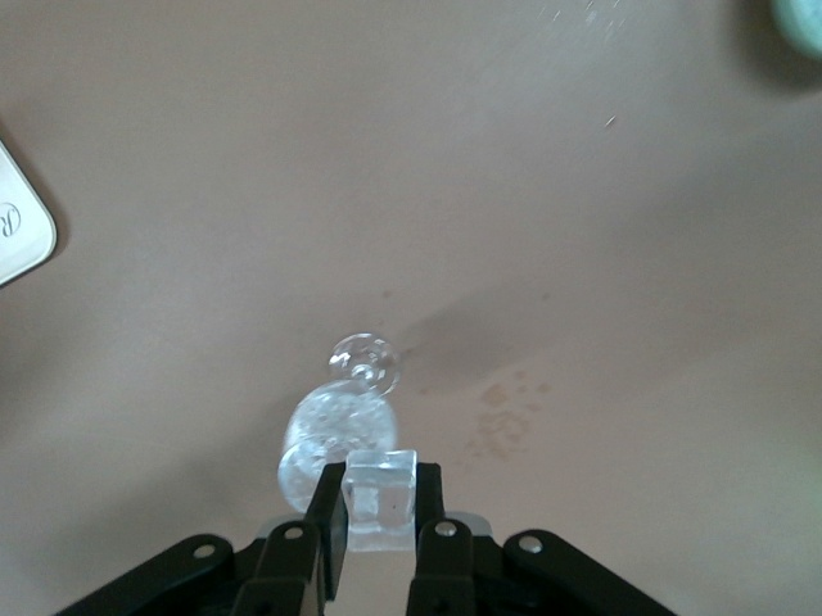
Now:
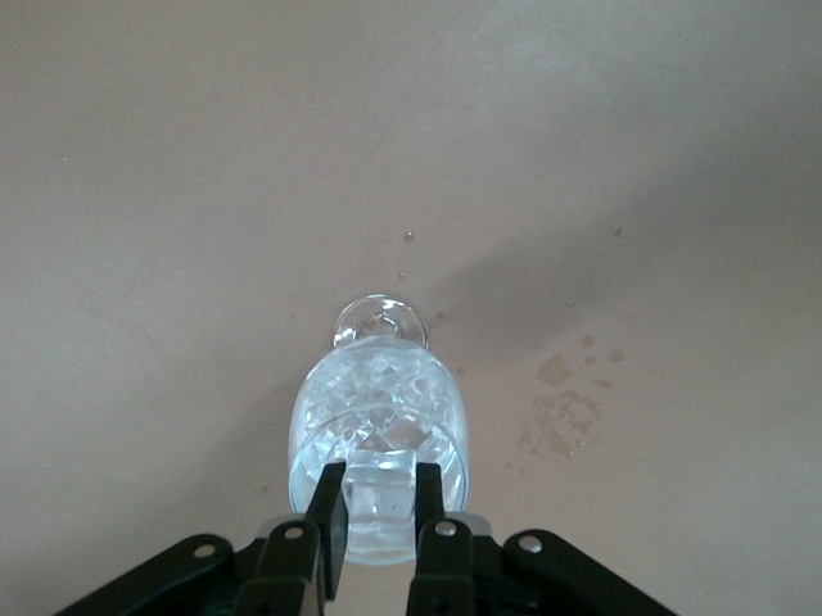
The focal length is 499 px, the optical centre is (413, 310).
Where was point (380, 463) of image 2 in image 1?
moved
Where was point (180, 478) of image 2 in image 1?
[217, 455]
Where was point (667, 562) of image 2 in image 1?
[581, 544]
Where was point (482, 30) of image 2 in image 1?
[445, 146]
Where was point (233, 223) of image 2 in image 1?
[260, 278]
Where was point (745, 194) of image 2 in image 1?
[647, 271]
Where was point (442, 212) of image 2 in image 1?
[412, 276]
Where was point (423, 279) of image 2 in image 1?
[396, 324]
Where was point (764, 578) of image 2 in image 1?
[659, 561]
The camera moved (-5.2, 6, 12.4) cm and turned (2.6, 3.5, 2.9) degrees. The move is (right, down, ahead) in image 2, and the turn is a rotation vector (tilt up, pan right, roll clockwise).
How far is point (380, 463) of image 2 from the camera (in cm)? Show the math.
Same point in image 1: it moved, so can't triangulate
Depth by eye ≈ 15.2 cm
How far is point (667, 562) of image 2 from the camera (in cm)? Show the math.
Same point in image 1: (581, 544)
Lens distortion: small
With the camera's turn undone = (581, 544) rotated by (-2.6, -3.5, -2.9) degrees = (563, 559)
Shift in x = 563 - 667 = -104 px
Pixels from centre = 563 - 413 = 150 px
Depth = (focal length · move right - pixels from centre · move ahead) / shift = (499 · (-5.2) - 150 · 12.4) / (-104) = (-2594.8 - 1860) / (-104) = -4454.8 / (-104) = 42.8 cm
